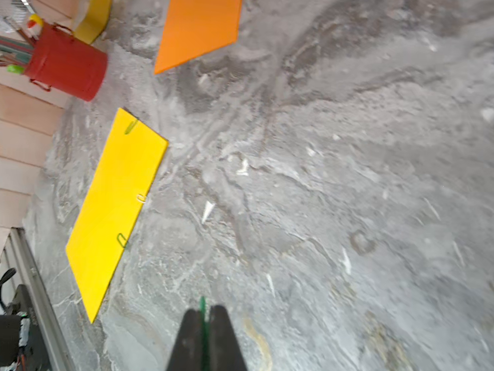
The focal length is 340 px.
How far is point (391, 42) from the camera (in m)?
0.21
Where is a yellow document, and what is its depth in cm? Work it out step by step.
Pixel: (135, 149)
Edge pixels: (78, 286), (144, 124)
Apparent span = √((144 − 78)² + (286 − 124)²) = 175 px
Physical span ≈ 21.3 cm
Distance from the camera = focal length × physical span / apparent span = 340 × 21.3 / 175 = 41.4 cm
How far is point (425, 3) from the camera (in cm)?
20.2
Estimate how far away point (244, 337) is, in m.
0.23
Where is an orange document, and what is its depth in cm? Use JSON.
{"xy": [202, 23], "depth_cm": 39.3}
